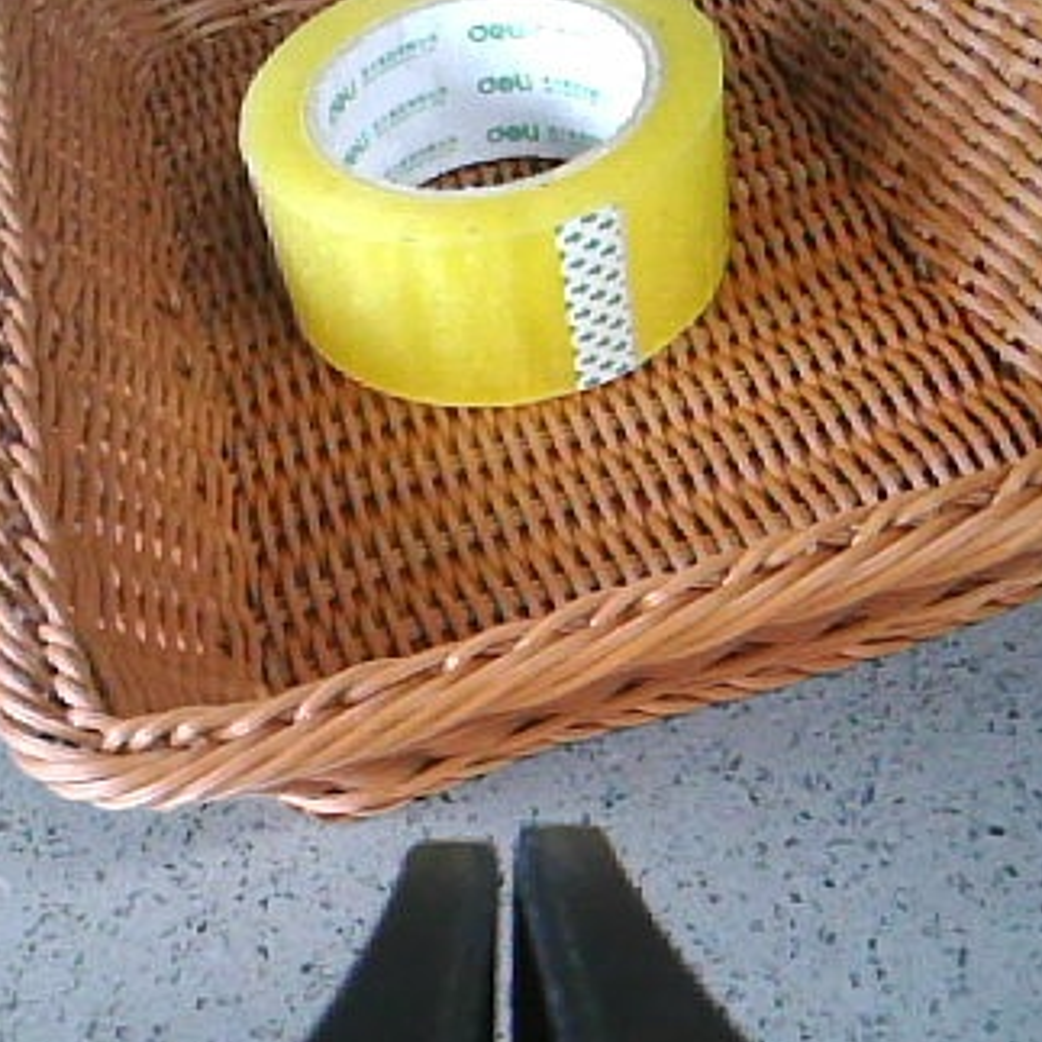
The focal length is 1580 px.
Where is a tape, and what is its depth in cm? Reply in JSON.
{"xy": [533, 288], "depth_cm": 33.5}
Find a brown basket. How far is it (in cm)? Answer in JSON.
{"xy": [1024, 311], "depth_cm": 34.0}
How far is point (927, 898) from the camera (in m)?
0.281
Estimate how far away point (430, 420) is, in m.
0.368
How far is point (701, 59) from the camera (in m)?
0.355
